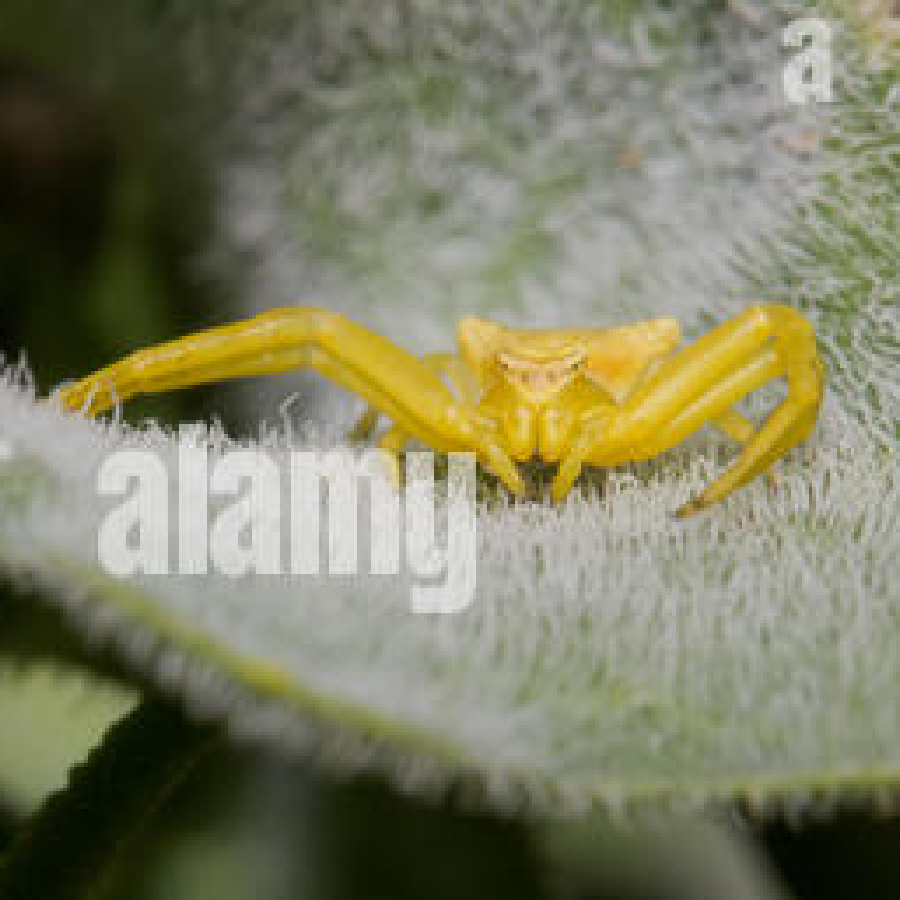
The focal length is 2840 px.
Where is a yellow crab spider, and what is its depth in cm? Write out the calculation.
Location: (516, 383)
Edges: (61, 390), (817, 397)
Span in pixels = sqrt((817 - 61)^2 + (397 - 390)^2) = 756 px
Physical span: about 1.9 cm
Distance = focal length * physical span / span in pixels = 2840 * 1.9 / 756 = 7.1 cm
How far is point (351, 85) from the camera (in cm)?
8.9
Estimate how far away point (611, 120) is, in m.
0.083
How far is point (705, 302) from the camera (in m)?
0.080
